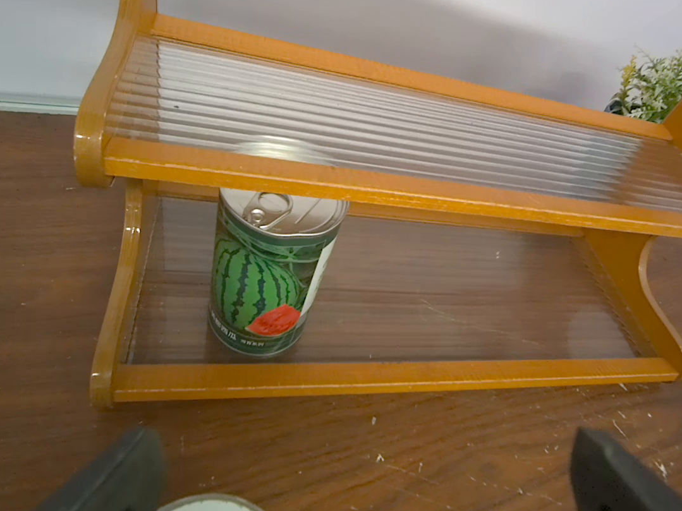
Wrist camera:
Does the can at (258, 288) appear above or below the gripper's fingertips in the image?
above
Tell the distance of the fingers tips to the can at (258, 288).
165 mm
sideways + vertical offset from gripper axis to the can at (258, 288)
left 60 mm, down 70 mm
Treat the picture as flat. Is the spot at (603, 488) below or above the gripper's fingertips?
below
